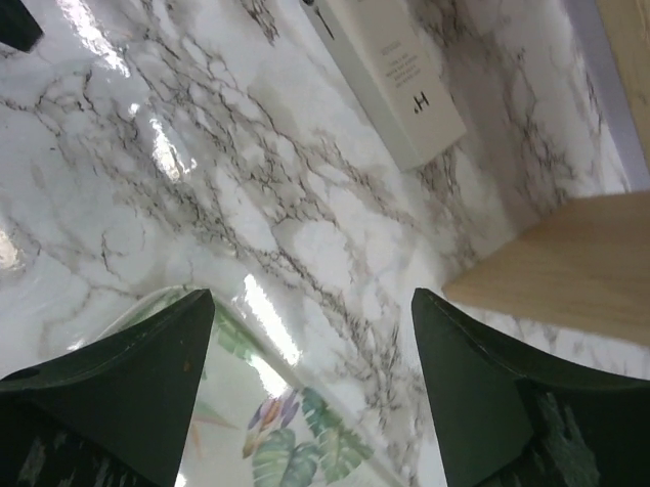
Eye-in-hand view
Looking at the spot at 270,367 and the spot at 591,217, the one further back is the spot at 591,217.
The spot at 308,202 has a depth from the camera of 33 centimeters.
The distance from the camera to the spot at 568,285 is 28 centimeters.
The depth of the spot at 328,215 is 34 centimeters.
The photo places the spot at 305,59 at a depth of 33 centimeters.
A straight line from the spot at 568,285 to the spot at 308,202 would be 20 centimeters long.
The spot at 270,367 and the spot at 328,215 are 13 centimeters apart.
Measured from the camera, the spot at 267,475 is 31 centimeters away.
